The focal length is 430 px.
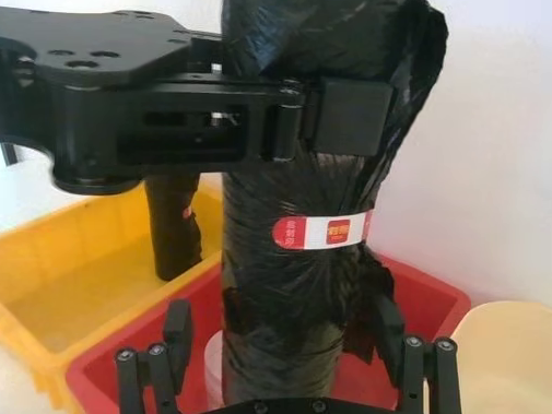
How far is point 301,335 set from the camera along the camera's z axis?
137 mm

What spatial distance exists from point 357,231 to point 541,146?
225mm

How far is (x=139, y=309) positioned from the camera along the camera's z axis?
0.303m

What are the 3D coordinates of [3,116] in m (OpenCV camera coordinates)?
(-0.062, -0.021, 0.095)

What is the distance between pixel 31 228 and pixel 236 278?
337 mm

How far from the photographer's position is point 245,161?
97 mm

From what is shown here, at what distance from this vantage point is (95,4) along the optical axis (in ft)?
1.624

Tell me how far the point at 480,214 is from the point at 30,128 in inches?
12.30

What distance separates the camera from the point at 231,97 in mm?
89

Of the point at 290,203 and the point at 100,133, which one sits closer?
the point at 100,133

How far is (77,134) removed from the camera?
0.079 m

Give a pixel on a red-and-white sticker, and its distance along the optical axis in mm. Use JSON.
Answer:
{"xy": [323, 231], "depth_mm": 121}

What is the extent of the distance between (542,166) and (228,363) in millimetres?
252

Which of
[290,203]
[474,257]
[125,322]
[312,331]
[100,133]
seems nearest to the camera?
[100,133]

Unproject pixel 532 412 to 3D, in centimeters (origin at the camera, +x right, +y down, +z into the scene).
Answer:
(19.4, 15.5, 32.6)

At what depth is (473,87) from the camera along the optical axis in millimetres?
299

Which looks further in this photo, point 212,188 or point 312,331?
point 212,188

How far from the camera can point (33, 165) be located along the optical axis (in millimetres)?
657
